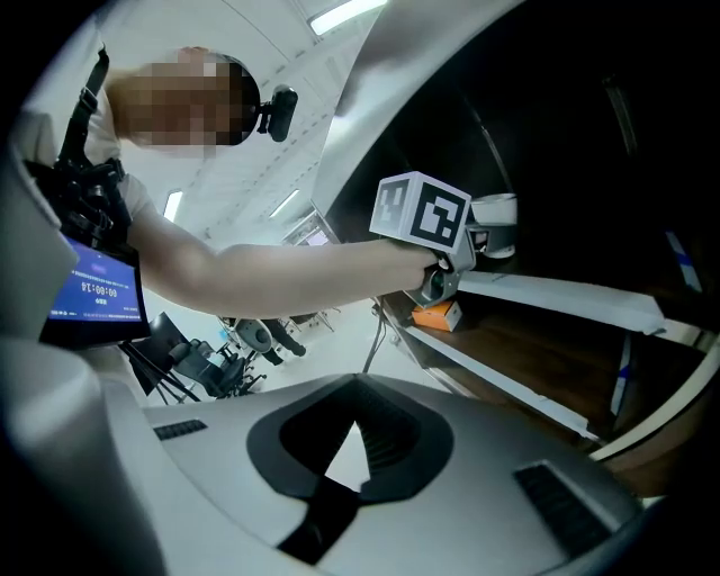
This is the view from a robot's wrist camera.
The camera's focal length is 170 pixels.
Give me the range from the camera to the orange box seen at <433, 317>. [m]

Roughly 0.544 meters from the viewpoint.

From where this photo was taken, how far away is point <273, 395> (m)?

Approximately 0.070 meters.

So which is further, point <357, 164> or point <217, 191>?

It would be point <217, 191>.

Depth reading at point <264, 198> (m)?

Its depth is about 3.838 meters.

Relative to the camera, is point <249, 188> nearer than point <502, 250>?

No.

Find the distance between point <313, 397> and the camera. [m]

I'd say 0.073 meters.

